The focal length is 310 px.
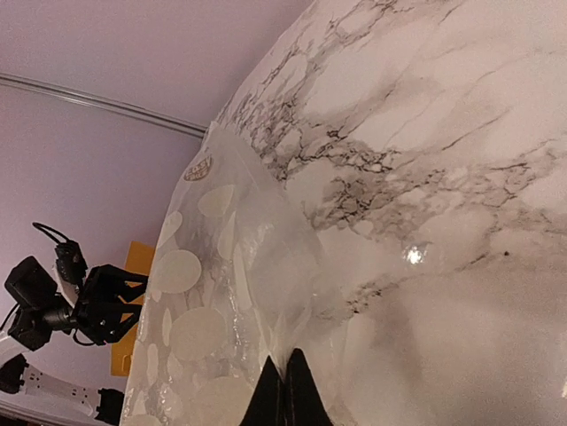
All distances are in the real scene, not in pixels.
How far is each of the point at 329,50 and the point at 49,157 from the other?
84.8 cm

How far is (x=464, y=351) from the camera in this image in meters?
0.076

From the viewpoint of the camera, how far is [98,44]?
0.478m

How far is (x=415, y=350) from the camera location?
9.3 centimetres

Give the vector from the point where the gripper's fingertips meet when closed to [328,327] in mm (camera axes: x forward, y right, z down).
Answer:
(47, 24, 5)

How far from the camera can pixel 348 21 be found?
0.198m

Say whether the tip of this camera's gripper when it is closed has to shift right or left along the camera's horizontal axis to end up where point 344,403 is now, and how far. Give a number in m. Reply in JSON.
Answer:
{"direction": "right", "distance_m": 0.029}

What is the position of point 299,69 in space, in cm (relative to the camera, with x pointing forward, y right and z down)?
(26.9, 2.2, -13.3)

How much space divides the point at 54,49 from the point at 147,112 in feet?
1.133

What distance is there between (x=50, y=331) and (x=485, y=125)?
0.551m

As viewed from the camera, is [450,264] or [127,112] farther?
[127,112]

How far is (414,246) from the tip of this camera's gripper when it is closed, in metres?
0.066

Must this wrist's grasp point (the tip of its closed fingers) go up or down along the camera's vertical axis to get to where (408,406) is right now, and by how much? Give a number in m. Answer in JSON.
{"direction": "down", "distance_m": 0.018}

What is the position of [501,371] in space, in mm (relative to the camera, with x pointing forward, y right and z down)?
(62, 64, 46)

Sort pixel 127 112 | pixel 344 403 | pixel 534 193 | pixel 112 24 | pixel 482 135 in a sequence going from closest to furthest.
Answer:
pixel 534 193, pixel 482 135, pixel 344 403, pixel 112 24, pixel 127 112

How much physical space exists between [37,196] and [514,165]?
3.170ft

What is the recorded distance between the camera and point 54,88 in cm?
69.6

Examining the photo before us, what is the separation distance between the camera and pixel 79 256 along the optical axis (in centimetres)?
33.8

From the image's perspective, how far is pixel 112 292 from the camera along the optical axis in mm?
386

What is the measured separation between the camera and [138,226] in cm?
80.2

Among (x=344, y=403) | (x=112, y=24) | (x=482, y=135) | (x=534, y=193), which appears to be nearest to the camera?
(x=534, y=193)

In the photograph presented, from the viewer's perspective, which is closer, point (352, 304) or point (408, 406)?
point (408, 406)

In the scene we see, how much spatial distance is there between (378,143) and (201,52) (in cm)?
45.4

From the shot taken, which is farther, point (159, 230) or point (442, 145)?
point (159, 230)

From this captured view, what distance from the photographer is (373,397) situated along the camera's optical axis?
0.335ft

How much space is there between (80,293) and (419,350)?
0.392 meters

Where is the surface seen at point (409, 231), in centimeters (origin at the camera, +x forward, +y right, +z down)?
(11.2, 5.2, 0.8)
